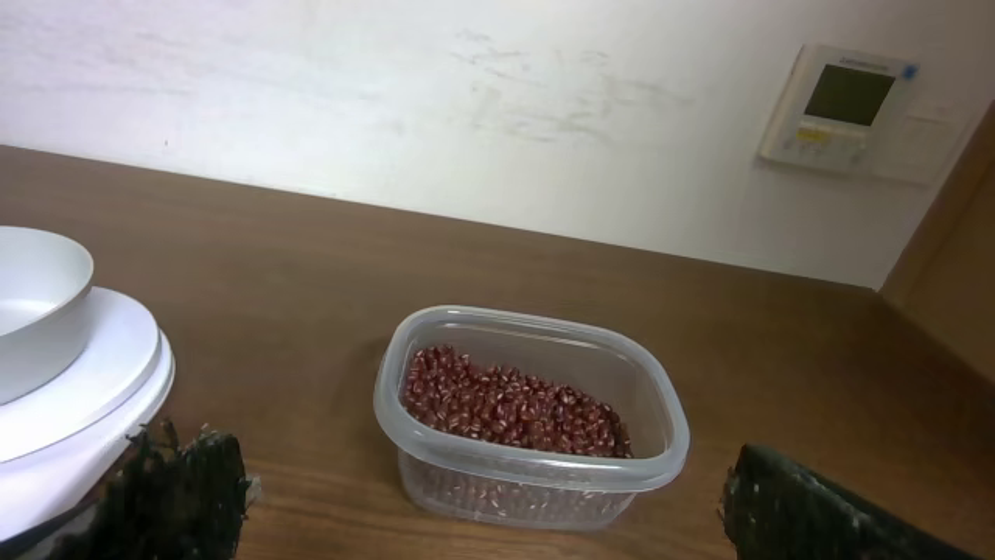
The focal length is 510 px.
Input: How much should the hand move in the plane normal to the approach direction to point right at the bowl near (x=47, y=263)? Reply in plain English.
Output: The alignment correction needed for the bowl near (x=47, y=263) in the tool frame is 25.8 centimeters left and 4.0 centimeters down.
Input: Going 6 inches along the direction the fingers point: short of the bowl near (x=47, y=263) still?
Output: Yes
